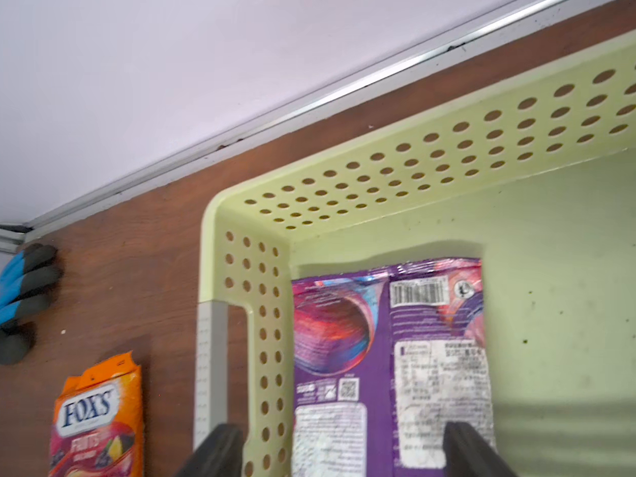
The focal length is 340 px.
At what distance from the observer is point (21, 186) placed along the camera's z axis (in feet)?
1.433

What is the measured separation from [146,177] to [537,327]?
426mm

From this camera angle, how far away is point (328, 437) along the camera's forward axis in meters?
0.198

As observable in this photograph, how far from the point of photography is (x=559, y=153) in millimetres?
199

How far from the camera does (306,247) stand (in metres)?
0.278

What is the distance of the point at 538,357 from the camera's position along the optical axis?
192 mm

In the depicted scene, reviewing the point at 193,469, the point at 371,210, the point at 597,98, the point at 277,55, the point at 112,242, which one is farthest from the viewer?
the point at 112,242

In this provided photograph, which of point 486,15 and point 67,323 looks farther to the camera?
point 67,323

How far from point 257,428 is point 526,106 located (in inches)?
8.71

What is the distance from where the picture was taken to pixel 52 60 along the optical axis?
0.923ft

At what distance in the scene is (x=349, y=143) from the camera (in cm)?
18.8

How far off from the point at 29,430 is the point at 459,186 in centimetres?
54.4

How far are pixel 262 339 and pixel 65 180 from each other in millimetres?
366

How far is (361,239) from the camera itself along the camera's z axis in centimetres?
26.3

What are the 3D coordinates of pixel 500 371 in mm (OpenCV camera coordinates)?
(108, 74, 199)

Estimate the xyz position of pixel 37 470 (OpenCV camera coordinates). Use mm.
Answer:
(-320, 247, 387)

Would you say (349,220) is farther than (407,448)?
Yes

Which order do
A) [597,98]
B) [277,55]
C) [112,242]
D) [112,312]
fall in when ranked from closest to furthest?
[597,98] < [277,55] < [112,312] < [112,242]

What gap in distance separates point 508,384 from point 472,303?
5.3 centimetres

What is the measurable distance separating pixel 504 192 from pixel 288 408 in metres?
0.199

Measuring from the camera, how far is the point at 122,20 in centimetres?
25.5

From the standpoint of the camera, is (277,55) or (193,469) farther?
(277,55)

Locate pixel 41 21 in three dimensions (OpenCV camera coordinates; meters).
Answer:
(-0.198, -0.144, 0.251)
